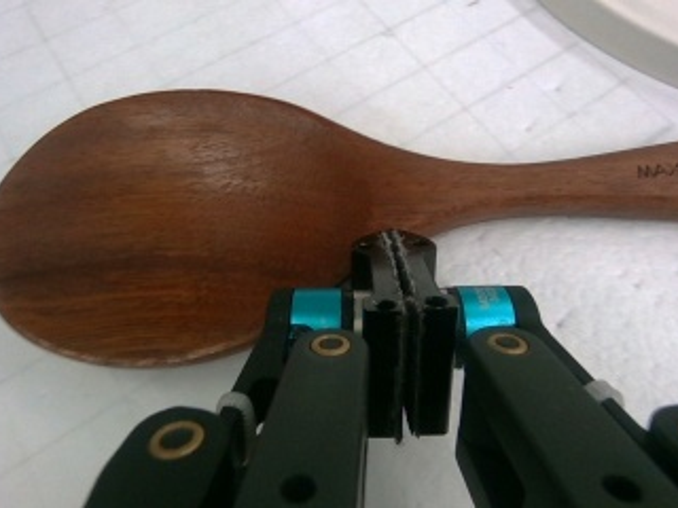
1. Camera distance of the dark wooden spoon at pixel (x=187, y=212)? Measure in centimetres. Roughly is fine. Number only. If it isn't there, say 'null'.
9
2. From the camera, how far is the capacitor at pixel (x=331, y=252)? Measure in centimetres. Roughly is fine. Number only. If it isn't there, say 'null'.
null
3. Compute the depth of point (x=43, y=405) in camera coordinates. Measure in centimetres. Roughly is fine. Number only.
10
